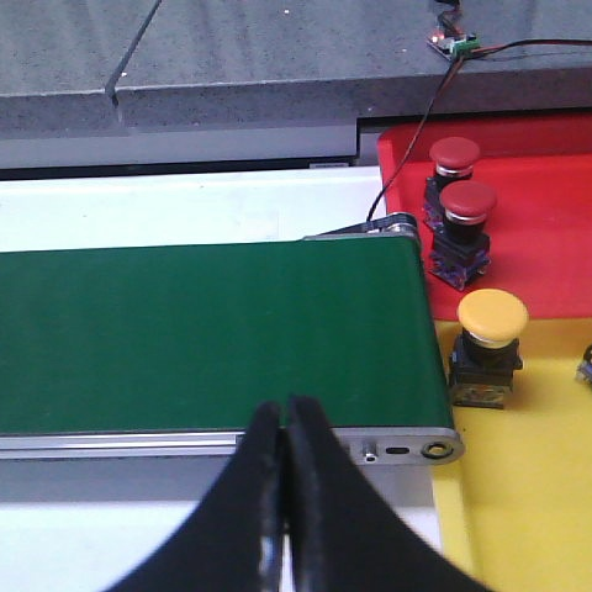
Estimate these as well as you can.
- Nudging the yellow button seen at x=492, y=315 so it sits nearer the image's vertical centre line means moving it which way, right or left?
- left
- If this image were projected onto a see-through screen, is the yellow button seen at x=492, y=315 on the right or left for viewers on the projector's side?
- right
